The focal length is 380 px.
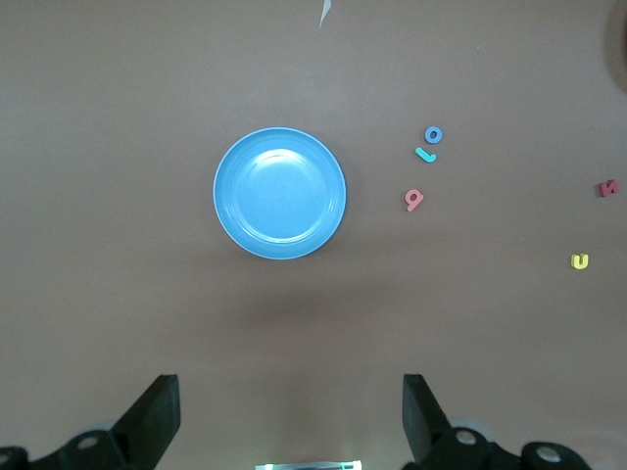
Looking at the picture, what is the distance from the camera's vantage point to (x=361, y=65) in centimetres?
55.4

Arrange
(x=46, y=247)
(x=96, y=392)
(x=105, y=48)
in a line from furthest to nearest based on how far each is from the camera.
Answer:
(x=96, y=392), (x=46, y=247), (x=105, y=48)

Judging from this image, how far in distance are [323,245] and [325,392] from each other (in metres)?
0.262

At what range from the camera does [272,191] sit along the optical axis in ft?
1.918

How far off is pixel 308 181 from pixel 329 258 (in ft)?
0.416

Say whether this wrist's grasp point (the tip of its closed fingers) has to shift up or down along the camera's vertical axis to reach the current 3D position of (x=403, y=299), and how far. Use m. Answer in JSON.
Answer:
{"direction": "down", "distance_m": 0.037}

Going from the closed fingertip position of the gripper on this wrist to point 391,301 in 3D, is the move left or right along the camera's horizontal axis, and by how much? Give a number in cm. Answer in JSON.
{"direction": "right", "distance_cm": 13.4}

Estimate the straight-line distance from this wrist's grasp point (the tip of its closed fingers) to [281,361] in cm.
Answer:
50.7

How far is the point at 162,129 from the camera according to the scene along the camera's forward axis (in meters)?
0.567

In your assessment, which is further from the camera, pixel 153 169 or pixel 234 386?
pixel 234 386

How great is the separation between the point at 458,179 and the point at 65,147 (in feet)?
1.980

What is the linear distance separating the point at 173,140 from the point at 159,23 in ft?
0.536

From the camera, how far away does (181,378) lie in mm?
650

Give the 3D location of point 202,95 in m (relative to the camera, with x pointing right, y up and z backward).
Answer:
(-0.169, 0.213, -0.558)

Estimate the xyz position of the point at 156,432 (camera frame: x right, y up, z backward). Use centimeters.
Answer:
(-5.5, -6.7, -13.0)

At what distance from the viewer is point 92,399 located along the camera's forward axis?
2.151 feet

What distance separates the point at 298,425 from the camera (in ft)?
2.209

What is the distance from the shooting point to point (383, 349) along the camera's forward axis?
64.6 cm

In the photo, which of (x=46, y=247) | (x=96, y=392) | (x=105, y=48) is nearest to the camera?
(x=105, y=48)

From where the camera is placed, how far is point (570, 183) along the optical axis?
598 millimetres

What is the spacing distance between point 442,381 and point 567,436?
0.873ft

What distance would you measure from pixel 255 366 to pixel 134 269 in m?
0.256

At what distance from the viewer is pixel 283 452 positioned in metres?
0.685

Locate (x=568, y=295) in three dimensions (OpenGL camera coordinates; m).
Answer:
(0.425, -0.094, -0.635)

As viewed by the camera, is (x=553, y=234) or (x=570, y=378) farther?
(x=570, y=378)

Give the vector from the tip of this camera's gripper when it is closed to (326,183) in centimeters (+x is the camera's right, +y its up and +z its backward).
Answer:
(2.6, 14.7, -41.6)
